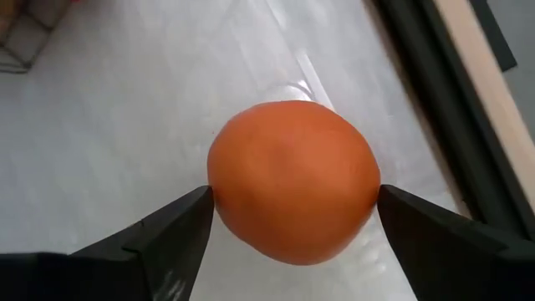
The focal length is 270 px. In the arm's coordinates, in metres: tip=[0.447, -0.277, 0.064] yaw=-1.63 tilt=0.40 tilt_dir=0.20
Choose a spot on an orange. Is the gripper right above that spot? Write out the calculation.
Orange: at (290, 177)
Where the gripper would land: (296, 198)
Offset right in the image ≈ -0.002 m
Offset up in the image ≈ 0.009 m
Image right, in the arm's axes = (cos(yaw), sin(yaw)) = (cos(-1.63), sin(-1.63)) = (-0.059, -0.998)
Image up, in the arm's axes = (-sin(yaw), cos(yaw)) = (0.998, -0.059)
Move = offset right · image right + offset up · image up = -0.002 · (-0.059, -0.998) + 0.009 · (0.998, -0.059) = (0.009, 0.001) m
Target = tip + move = (0.447, -0.277) + (0.009, 0.001) = (0.456, -0.276) m
Distance to move = √(0.009² + 0.001²) = 0.009 m
Lined up (within 0.02 m)? 0.009 < 0.02, so yes
